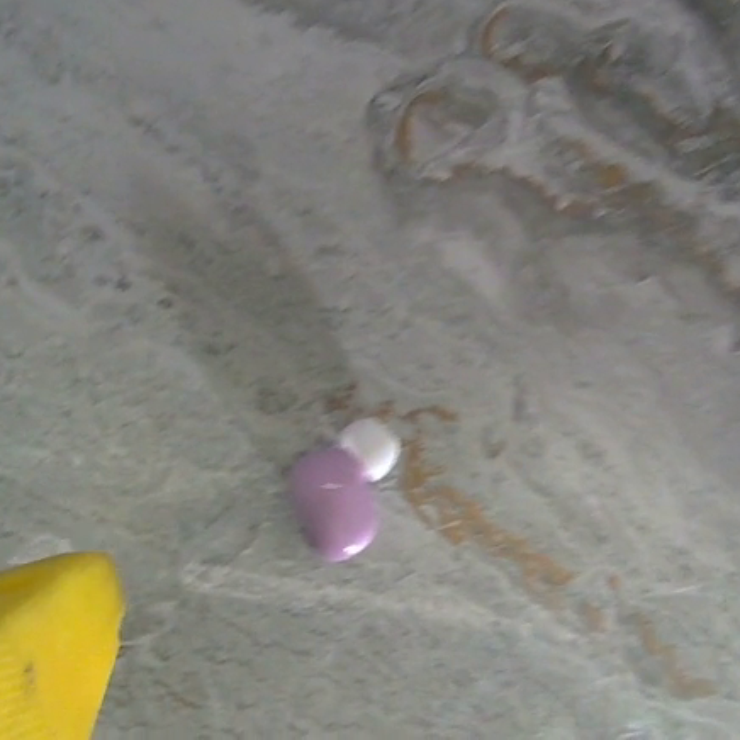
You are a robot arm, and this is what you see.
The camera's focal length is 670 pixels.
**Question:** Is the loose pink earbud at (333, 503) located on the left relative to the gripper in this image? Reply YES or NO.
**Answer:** YES

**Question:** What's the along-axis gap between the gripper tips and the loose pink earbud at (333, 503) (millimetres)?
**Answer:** Along the gripper's pointing direction, the loose pink earbud at (333, 503) lies ahead of the fingertips by 32 mm.

